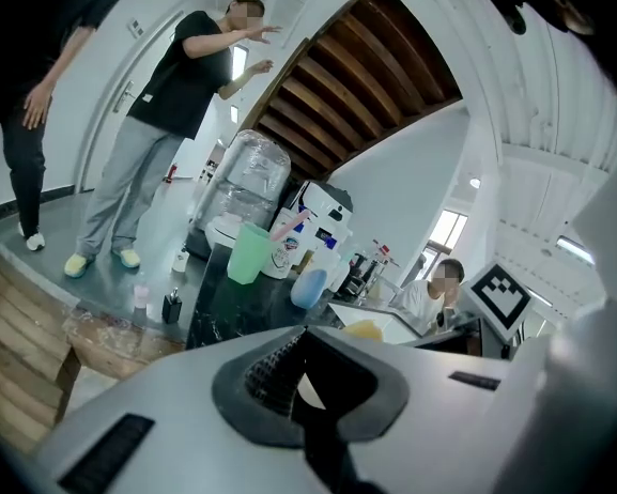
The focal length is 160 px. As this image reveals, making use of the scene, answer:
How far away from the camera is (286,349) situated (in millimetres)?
80

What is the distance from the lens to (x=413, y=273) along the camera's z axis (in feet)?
5.449

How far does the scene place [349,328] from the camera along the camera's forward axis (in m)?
0.166

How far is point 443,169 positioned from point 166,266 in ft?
7.296

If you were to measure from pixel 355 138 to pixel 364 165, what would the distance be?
35.4 centimetres

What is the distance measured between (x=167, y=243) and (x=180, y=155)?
2.523 meters

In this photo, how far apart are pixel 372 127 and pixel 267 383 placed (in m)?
2.143

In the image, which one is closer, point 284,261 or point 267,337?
point 267,337

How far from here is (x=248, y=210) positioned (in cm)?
121.1

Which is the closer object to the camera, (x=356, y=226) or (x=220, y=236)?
(x=220, y=236)

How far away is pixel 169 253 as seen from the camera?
1005 mm

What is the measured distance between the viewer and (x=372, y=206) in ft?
4.930

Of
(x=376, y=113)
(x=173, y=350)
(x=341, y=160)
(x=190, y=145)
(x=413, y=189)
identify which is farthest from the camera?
(x=190, y=145)

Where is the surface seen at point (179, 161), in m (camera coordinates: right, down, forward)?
(-2.575, -1.726, 2.488)

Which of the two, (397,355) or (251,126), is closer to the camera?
(397,355)

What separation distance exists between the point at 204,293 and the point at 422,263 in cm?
210.2

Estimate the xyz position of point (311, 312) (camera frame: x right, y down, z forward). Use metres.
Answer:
(0.006, 0.125, 0.292)

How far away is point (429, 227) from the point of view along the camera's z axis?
1.053 metres

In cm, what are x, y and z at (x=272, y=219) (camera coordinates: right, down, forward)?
(-31.6, -24.0, 137.6)

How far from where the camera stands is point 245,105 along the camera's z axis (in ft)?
9.107

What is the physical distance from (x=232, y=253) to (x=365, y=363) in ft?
0.818

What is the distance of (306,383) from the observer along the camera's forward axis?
12.4 cm

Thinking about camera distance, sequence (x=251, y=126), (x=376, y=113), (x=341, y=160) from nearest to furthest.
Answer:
(x=376, y=113) < (x=251, y=126) < (x=341, y=160)
